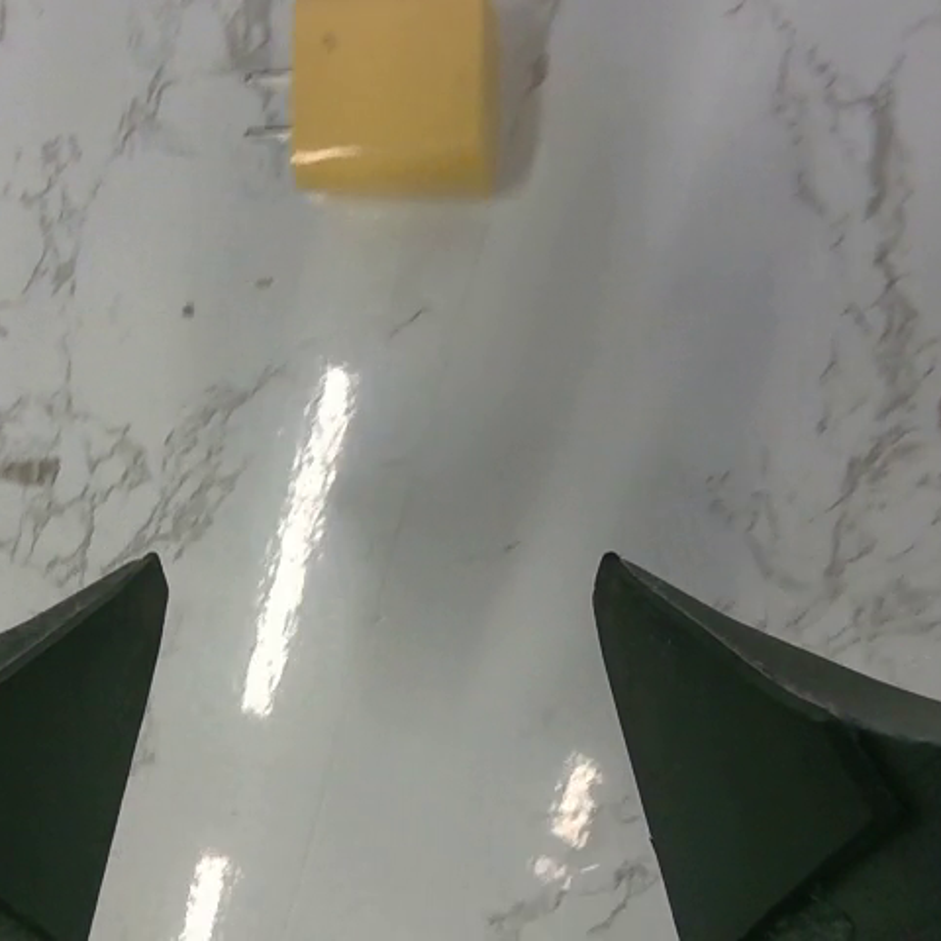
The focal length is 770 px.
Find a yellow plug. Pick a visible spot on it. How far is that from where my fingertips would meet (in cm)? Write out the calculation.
Where the fingertips would meet: at (376, 579), depth ≈ 14.9 cm
Yellow plug: at (396, 77), depth ≈ 15.9 cm
Ahead = object depth − fingertip depth = 15.9 − 14.9 = 1.0 cm
Right of the fingertips ≈ 0.4 cm
Down from the fingertips ≈ -10.3 cm
Distance = √(ahead² + right² + down²) = √(1.0² + 0.4² + (-10.3)²) = 10.4 cm
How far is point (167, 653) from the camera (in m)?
0.222
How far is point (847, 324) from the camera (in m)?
0.170
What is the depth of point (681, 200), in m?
0.175
